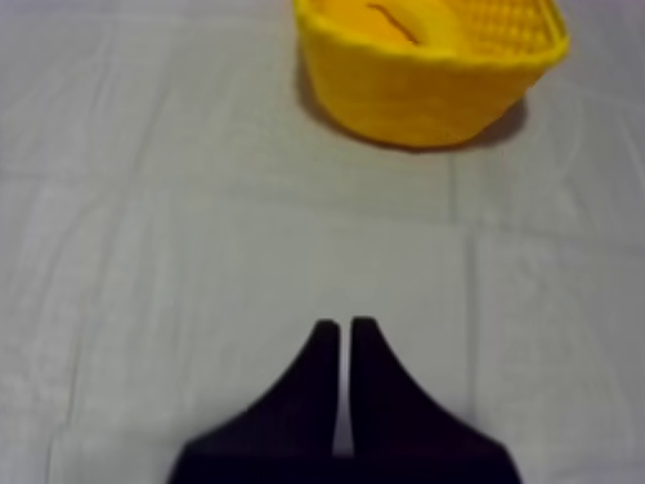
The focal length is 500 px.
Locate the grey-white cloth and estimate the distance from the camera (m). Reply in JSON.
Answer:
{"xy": [175, 258], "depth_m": 0.298}

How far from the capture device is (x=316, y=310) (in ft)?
0.958

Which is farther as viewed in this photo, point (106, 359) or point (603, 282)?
point (603, 282)

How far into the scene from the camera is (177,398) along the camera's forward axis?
26.4 cm

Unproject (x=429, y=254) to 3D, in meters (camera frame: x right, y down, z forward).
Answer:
(0.068, 0.008, 0.313)

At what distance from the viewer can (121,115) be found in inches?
13.38

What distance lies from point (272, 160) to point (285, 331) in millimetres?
116

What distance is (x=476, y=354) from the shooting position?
0.287 m

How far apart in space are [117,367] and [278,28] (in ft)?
0.938

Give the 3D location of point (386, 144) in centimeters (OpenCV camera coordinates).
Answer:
(4.5, -6.8, 34.5)

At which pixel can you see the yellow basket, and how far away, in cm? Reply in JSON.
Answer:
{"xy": [433, 95], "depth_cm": 27.8}

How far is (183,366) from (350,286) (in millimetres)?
110

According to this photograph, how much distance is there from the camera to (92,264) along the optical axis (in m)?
0.292

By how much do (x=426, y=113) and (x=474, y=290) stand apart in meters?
0.114

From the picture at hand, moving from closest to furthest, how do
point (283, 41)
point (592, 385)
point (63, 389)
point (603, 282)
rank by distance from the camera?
1. point (63, 389)
2. point (592, 385)
3. point (603, 282)
4. point (283, 41)

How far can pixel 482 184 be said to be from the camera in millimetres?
339

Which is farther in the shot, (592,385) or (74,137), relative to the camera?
(74,137)

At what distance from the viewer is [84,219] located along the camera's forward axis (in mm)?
304

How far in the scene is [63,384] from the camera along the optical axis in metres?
0.260
